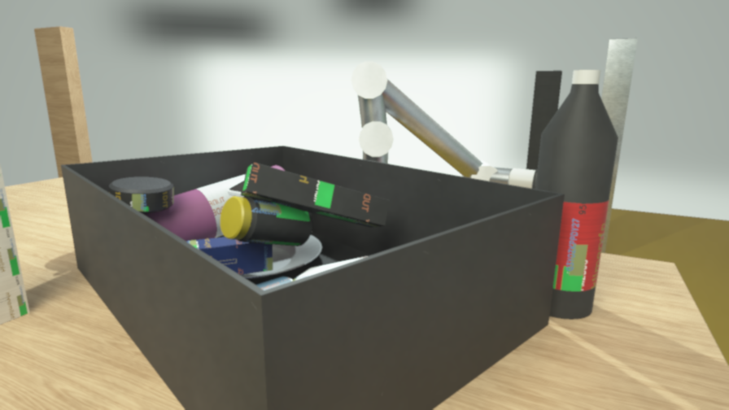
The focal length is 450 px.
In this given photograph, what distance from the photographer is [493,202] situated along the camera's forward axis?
589mm

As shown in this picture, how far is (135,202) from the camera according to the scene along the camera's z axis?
62.1 cm

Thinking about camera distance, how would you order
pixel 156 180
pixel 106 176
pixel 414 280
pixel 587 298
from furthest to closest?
1. pixel 106 176
2. pixel 156 180
3. pixel 587 298
4. pixel 414 280

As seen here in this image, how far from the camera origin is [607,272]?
2.401 ft

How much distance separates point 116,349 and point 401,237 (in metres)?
0.421

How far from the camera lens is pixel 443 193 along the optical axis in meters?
0.647

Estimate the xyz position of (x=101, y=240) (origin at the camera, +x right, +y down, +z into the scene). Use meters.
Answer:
(-0.329, 0.044, 0.557)

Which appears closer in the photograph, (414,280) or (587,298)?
(414,280)

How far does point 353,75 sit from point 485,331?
0.559m

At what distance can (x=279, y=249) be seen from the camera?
80.2 centimetres

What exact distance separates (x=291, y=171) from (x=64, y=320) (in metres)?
0.484

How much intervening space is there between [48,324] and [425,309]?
48.2 centimetres

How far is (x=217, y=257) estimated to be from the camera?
0.622m

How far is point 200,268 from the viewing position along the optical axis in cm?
32.3

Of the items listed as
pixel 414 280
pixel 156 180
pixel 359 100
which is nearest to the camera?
pixel 414 280

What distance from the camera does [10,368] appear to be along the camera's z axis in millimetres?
467

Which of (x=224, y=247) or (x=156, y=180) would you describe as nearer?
(x=224, y=247)

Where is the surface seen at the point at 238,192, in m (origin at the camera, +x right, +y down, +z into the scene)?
(-0.195, -0.020, 0.694)

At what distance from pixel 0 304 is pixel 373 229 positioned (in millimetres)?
521

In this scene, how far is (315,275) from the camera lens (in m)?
0.287

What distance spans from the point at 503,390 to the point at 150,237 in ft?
1.200

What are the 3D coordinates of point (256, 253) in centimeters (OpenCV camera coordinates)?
(-15.5, 7.0, 64.3)
